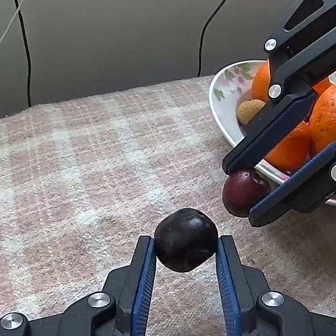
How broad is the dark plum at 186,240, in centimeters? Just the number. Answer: 3
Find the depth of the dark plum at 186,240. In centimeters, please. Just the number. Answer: 11
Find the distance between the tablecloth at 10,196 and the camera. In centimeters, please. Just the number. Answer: 17
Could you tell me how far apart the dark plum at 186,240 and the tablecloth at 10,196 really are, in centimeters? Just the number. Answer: 13
